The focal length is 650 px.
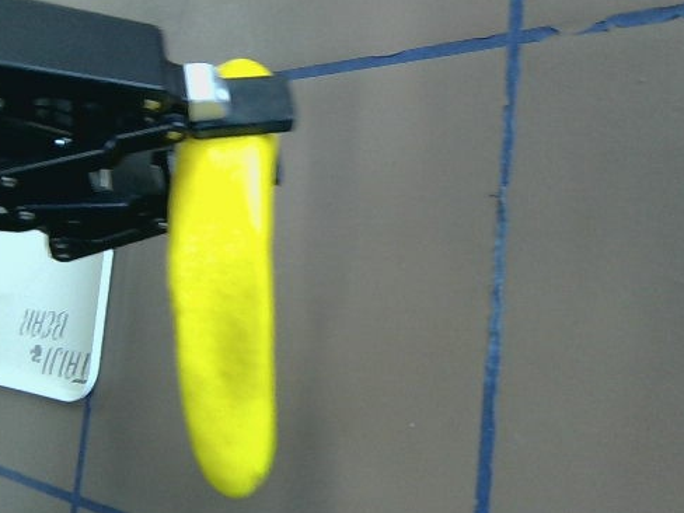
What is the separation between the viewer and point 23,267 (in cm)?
71.9

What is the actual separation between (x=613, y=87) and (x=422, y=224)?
5.96 inches

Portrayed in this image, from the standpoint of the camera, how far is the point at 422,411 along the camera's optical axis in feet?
1.488

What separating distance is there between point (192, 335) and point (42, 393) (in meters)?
0.484

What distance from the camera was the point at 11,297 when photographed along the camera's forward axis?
2.370ft

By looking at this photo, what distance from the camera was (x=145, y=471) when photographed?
584 mm

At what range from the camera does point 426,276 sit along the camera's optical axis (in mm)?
463

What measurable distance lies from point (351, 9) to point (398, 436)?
336 millimetres

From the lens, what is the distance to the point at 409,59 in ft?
1.607

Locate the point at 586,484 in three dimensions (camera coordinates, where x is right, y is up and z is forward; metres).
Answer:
(0.145, -0.135, 0.395)

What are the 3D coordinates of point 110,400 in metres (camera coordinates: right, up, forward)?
(-0.223, -0.138, 0.620)

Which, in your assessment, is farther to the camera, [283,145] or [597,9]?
[283,145]

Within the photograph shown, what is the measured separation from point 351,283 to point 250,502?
195 mm

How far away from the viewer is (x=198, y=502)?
1.797 feet

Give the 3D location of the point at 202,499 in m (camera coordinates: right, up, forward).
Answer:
(-0.117, -0.204, 0.547)

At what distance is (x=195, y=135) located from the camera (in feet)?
0.819

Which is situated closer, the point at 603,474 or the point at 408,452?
the point at 603,474

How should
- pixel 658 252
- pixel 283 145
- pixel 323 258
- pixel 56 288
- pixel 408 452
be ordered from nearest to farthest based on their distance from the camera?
pixel 658 252, pixel 408 452, pixel 323 258, pixel 283 145, pixel 56 288

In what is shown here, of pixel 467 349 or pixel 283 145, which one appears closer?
pixel 467 349

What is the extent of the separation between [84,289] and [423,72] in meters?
0.407

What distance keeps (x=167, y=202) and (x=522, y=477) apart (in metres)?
0.283

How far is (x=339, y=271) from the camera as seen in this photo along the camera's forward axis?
0.501 metres

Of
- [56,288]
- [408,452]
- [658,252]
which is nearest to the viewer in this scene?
[658,252]
